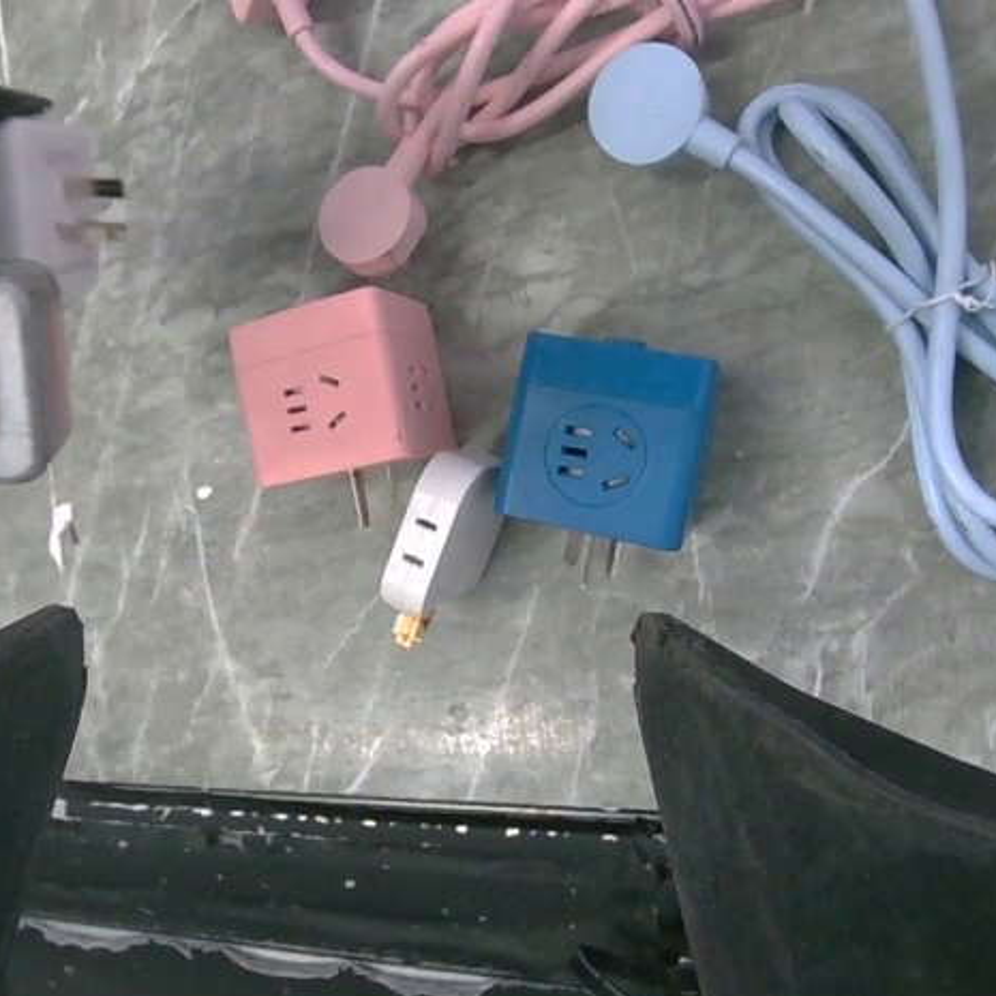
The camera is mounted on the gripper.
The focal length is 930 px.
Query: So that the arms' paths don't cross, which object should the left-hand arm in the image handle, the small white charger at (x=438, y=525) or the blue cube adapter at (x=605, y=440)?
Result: the small white charger
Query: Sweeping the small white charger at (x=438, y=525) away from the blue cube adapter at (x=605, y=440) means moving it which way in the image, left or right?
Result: left
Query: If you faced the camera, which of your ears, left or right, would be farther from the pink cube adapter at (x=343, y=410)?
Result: left
